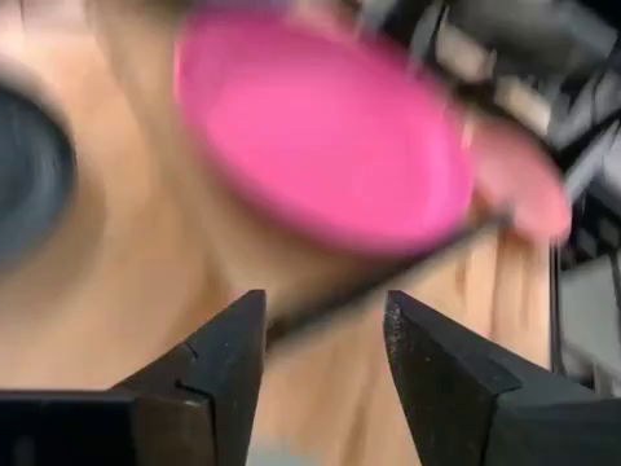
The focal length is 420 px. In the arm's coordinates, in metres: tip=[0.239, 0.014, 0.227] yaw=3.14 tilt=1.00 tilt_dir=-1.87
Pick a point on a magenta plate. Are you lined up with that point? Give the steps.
Magenta plate: at (322, 135)
Where the gripper would land if lowered vertically: (165, 436)
Gap right in the image ≈ 0.051 m
Gap up in the image ≈ 0.172 m
Image right, in the arm's axes = (cos(yaw), sin(yaw)) = (cos(3.14), sin(3.14)) = (-1.000, 0.002)
Image up, in the arm's axes = (-sin(yaw), cos(yaw)) = (-0.002, -1.000)
Move = gap right * image right + gap up * image up = 0.051 * (-1.000, 0.002) + 0.172 * (-0.002, -1.000) = (-0.051, -0.172) m
Target = tip + move = (0.239, 0.014) + (-0.051, -0.172) = (0.188, -0.158) m
Length of the move = sqrt((-0.051)^2 + (-0.172)^2) = 0.179 m
Lined up (within 0.02 m)? 0.179 >= 0.02, so no
